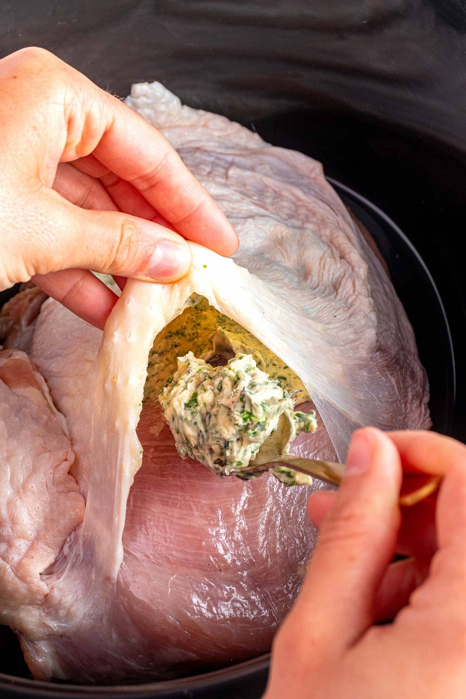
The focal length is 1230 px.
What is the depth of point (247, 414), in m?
0.383
